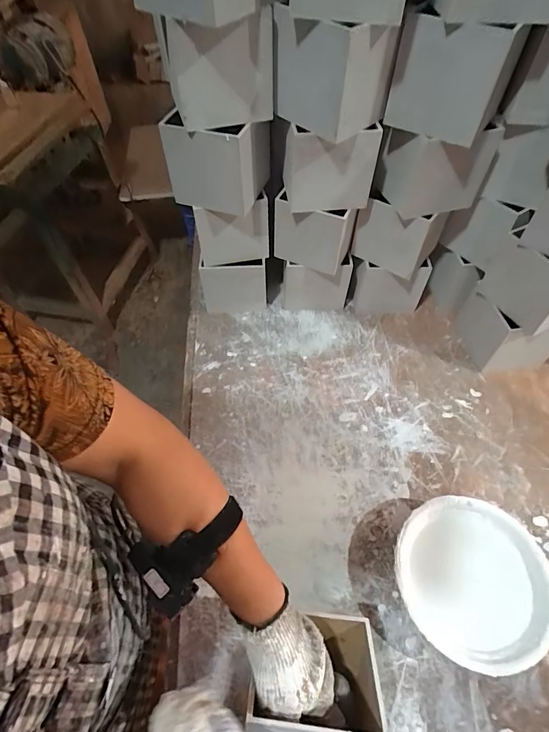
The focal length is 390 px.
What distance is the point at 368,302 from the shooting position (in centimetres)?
75.5

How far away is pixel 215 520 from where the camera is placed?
0.33 m

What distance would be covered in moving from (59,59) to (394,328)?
148.8 cm

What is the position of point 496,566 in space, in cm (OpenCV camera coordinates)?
(26.1, 23.5, 46.2)

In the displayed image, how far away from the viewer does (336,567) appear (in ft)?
1.64

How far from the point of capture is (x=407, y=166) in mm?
557

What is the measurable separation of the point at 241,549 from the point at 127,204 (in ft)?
5.26

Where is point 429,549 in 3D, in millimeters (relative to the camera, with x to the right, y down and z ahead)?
(188, 222, 477)

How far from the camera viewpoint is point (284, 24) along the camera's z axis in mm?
437

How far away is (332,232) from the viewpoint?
59.9cm

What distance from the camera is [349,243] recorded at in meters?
0.68

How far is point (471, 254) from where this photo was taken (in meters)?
0.66

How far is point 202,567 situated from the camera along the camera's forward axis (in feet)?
1.07

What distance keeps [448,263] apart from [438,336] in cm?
13.3

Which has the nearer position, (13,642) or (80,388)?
(13,642)

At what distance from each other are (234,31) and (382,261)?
14.71 inches

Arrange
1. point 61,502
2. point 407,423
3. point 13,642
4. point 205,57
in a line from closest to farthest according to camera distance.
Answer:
1. point 13,642
2. point 61,502
3. point 205,57
4. point 407,423

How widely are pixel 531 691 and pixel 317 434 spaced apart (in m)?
0.38

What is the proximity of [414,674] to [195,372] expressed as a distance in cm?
50.2

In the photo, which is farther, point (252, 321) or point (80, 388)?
point (252, 321)

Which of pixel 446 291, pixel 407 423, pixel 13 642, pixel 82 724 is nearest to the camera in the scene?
pixel 13 642

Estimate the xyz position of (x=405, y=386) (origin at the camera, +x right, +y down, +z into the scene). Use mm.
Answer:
(218, 35, 657)
